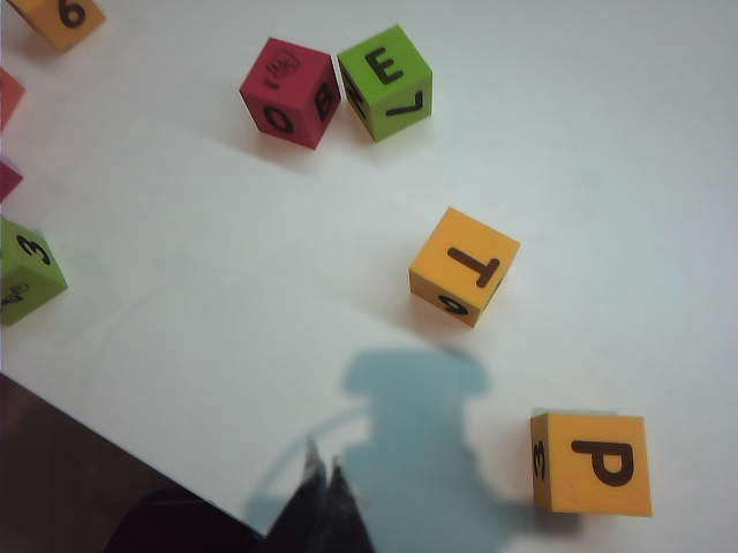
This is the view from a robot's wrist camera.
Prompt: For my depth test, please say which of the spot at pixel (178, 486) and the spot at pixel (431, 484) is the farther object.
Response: the spot at pixel (178, 486)

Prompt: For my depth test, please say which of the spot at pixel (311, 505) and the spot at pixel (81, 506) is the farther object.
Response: the spot at pixel (81, 506)

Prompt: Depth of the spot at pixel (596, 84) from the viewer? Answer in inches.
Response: 16.1 inches

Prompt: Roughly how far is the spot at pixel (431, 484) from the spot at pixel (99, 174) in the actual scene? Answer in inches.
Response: 13.6 inches

